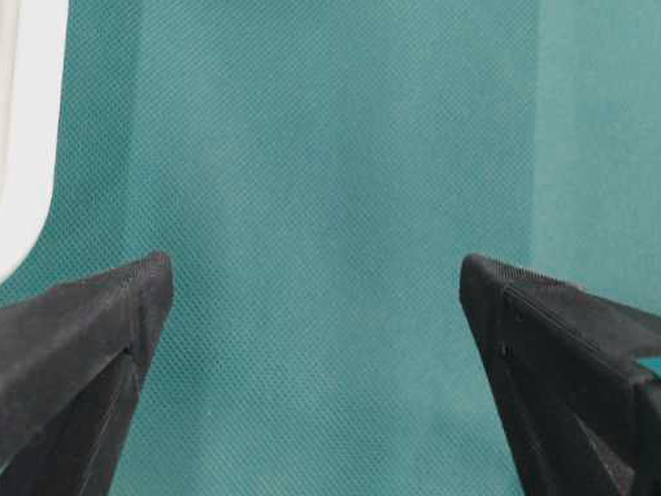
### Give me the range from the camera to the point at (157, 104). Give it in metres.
I'd say 0.23 metres.

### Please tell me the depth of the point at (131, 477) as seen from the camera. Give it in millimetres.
Roughly 213 millimetres.

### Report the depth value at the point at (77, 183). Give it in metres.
About 0.22 metres from the camera.

